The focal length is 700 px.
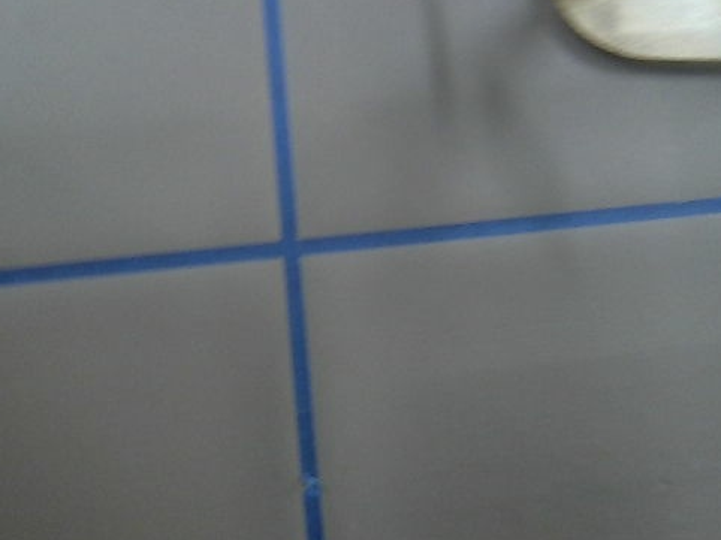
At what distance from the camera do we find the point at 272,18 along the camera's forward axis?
16.08 inches

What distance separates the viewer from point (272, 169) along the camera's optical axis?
15.95 inches

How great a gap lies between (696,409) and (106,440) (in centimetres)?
34.0

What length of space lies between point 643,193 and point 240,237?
24.1 cm

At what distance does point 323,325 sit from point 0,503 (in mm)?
204

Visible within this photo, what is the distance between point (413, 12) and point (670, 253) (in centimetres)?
21.0

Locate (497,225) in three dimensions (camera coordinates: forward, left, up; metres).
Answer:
(0.410, -0.081, 0.027)

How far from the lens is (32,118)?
399 mm

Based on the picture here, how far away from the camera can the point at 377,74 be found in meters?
0.410

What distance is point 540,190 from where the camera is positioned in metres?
0.412

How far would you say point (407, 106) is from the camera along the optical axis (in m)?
0.410

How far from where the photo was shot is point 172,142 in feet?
1.321

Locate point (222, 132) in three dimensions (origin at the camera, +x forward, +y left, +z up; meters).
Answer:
(0.404, 0.081, 0.081)

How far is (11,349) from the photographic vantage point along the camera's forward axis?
15.48 inches

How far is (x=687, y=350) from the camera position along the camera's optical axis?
0.413 m

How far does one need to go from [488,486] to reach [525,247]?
0.140 m

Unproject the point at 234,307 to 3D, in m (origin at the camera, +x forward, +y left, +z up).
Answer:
(0.400, 0.073, -0.021)

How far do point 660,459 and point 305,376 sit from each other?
212 mm
